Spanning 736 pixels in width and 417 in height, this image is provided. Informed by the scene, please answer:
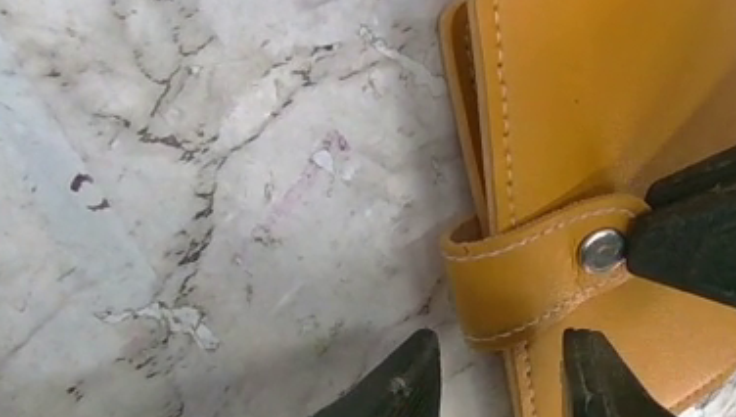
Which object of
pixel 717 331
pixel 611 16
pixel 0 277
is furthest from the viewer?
pixel 717 331

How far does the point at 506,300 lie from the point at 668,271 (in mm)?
30

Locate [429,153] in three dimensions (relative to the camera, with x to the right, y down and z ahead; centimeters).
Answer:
(1.2, -1.0, 15.4)

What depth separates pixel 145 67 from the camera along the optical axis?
127mm

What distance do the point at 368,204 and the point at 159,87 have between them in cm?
4.0

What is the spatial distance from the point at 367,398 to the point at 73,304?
4.6cm

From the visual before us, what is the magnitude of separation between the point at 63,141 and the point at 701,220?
97 millimetres

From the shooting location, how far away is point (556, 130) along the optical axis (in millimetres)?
147

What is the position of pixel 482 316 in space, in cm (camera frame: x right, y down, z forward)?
(2.1, 2.0, 15.3)

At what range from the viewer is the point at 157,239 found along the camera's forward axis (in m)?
0.133

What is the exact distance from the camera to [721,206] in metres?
0.134

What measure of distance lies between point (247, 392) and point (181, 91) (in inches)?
2.00

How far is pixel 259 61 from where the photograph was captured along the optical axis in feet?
0.442

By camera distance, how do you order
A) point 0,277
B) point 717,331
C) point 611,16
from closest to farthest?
point 0,277, point 611,16, point 717,331

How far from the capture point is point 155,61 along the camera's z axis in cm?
12.7

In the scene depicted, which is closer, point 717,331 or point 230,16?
point 230,16

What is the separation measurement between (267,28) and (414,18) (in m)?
0.026

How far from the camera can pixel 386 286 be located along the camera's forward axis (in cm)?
15.6

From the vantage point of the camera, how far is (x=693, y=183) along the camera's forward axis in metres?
0.144

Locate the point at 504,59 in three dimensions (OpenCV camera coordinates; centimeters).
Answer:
(2.3, -2.5, 14.0)

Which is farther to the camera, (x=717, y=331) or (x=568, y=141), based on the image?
(x=717, y=331)

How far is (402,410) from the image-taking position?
0.105 meters

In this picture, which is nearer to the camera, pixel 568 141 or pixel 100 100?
pixel 100 100
